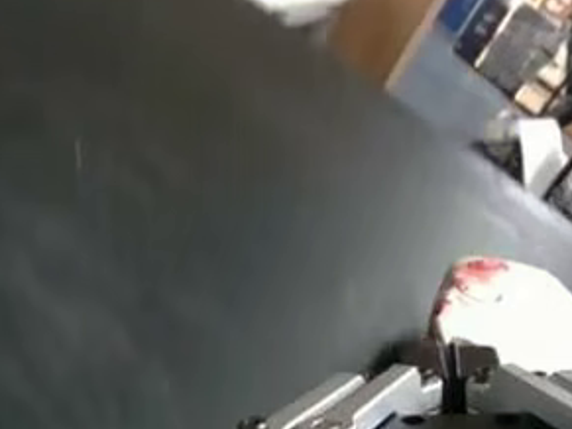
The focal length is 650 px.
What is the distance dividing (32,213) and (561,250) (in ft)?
1.29

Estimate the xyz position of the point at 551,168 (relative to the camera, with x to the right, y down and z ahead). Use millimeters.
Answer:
(1375, -240, 3169)

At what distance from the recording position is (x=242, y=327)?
0.24 metres

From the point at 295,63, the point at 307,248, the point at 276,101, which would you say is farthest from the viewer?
the point at 295,63

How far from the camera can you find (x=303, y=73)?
509mm

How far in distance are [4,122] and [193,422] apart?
144mm

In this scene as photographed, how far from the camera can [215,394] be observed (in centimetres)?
21.0

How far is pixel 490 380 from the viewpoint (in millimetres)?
209

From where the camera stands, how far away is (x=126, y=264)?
9.40 inches

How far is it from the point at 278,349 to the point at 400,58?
841 mm

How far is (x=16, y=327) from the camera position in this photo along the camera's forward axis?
7.75 inches

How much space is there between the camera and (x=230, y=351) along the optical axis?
229 mm

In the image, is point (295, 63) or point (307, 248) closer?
point (307, 248)

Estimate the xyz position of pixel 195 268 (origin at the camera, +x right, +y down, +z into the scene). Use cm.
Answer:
(-3.2, 2.0, 25.6)

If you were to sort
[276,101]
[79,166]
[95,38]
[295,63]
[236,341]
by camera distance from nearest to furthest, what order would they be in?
[236,341], [79,166], [95,38], [276,101], [295,63]

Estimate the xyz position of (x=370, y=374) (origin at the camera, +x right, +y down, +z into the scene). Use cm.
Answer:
(3.4, 6.3, 25.6)

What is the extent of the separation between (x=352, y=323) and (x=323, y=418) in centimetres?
10.3

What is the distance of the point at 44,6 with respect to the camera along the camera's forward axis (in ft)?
1.22

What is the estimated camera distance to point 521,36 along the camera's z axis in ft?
18.59

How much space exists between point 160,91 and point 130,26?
7.5cm

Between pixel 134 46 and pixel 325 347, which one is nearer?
pixel 325 347

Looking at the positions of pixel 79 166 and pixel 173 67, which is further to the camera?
pixel 173 67

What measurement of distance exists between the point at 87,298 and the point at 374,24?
0.98 meters
